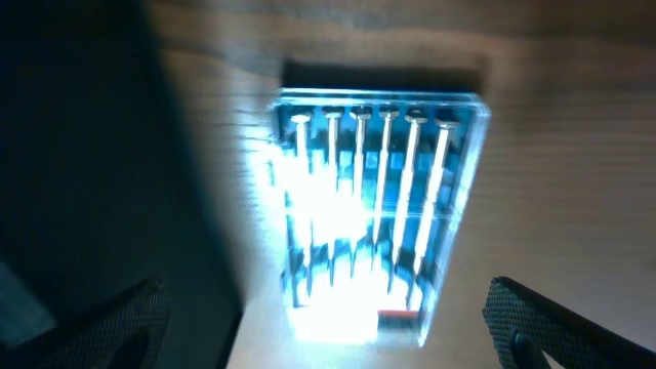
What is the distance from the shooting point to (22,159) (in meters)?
0.07

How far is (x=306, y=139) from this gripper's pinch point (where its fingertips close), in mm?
63

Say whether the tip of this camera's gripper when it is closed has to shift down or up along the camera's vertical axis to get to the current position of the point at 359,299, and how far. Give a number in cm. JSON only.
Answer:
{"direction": "down", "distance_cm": 2.9}

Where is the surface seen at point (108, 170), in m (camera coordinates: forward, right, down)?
(0.099, -0.065, -0.004)

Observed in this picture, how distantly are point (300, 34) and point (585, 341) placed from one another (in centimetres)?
11.1

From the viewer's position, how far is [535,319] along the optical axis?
0.242 feet

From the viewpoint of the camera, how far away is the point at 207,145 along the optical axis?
0.457ft

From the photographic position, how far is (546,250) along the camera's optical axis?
0.508ft

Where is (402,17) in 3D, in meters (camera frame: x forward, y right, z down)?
(0.108, 0.025, -0.054)

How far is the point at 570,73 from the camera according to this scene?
11.2cm

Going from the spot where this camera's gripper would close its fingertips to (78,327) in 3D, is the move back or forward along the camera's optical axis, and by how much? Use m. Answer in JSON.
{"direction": "back", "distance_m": 0.031}

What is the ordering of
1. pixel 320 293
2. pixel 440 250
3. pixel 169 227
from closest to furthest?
pixel 169 227 → pixel 440 250 → pixel 320 293

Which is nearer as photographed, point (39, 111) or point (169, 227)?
point (39, 111)

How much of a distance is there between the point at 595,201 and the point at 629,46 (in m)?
0.06

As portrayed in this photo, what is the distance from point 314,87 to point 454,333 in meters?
0.16

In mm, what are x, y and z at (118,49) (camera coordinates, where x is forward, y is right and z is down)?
(105, -66, -42)

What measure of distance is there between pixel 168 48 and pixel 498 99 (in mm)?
121

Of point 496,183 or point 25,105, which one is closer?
point 25,105

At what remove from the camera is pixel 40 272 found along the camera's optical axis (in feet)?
0.26

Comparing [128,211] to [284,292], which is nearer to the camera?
[128,211]

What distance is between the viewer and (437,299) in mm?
179

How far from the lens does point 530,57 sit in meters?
0.11

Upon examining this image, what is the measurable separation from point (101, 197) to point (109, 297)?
30mm

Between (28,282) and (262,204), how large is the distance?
0.09 meters

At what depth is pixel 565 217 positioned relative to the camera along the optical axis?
0.473 feet

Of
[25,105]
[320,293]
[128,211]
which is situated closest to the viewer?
[25,105]

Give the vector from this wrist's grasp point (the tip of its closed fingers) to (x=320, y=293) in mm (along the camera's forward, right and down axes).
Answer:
(86, -2, 25)
